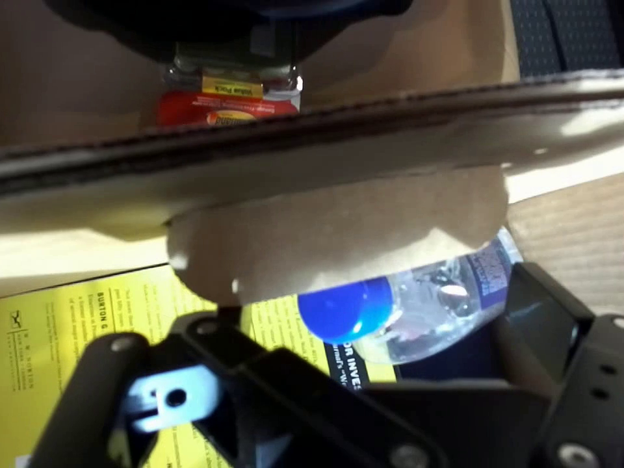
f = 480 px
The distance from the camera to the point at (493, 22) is 0.437m.
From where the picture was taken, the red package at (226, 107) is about 0.332m away.
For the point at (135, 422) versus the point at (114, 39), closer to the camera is the point at (135, 422).
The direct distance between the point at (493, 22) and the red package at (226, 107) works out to 0.267m.
